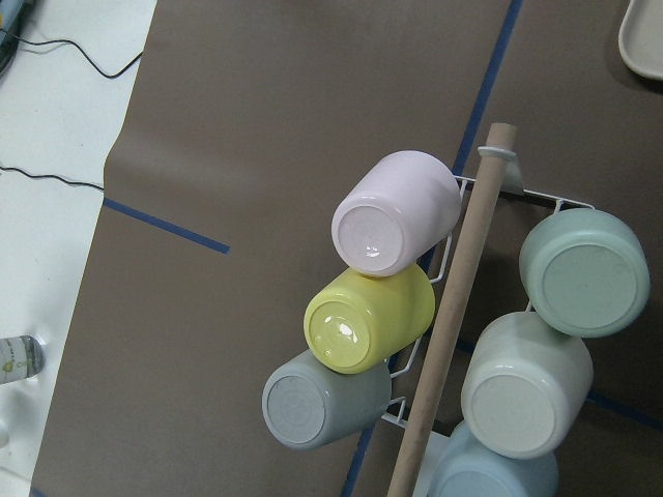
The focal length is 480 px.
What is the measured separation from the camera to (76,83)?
759 mm

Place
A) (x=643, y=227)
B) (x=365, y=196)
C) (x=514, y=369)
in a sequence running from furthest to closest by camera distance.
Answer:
(x=643, y=227), (x=365, y=196), (x=514, y=369)

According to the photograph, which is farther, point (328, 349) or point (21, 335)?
point (21, 335)

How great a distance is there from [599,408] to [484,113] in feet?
0.866

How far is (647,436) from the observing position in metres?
0.374

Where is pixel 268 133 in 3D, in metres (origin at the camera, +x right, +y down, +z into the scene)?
(-0.066, -0.124, 0.506)

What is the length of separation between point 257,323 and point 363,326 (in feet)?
0.775

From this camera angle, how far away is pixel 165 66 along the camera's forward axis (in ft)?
1.834

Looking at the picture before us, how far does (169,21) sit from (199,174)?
187 mm

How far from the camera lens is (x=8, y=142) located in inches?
32.23

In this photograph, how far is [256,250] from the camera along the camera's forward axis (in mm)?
510

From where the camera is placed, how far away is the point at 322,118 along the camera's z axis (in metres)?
0.482

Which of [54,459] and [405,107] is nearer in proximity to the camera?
[405,107]

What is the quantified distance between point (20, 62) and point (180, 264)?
0.556m

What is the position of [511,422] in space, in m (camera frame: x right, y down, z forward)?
(0.098, 0.094, 0.264)

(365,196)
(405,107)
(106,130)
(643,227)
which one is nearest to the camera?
(365,196)

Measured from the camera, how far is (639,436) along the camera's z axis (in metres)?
0.376

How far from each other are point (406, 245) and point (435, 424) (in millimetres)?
222

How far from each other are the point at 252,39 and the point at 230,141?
0.110 metres

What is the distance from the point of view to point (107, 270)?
59.0 centimetres

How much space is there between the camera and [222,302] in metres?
0.526

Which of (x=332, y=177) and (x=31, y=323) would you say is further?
(x=31, y=323)

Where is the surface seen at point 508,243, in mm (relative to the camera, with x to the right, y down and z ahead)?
(152, -6, 416)
